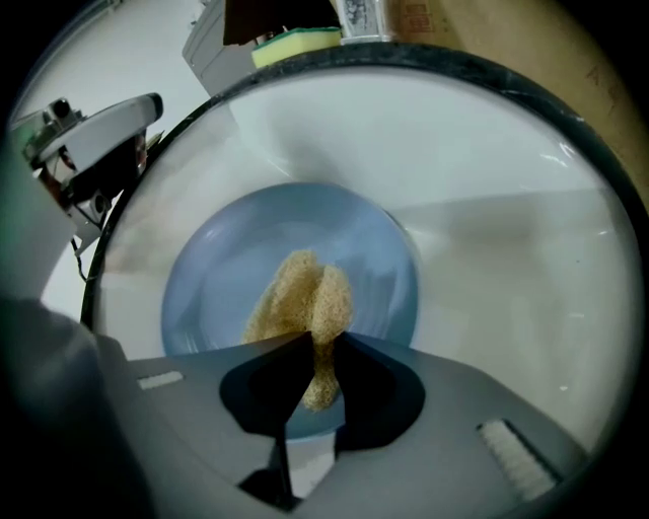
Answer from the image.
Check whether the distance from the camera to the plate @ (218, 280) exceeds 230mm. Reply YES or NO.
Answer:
NO
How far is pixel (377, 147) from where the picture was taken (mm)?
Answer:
105mm
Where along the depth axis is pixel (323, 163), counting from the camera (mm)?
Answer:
155mm
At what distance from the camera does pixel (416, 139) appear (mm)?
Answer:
81mm
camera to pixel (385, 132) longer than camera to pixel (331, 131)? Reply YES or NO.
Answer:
NO
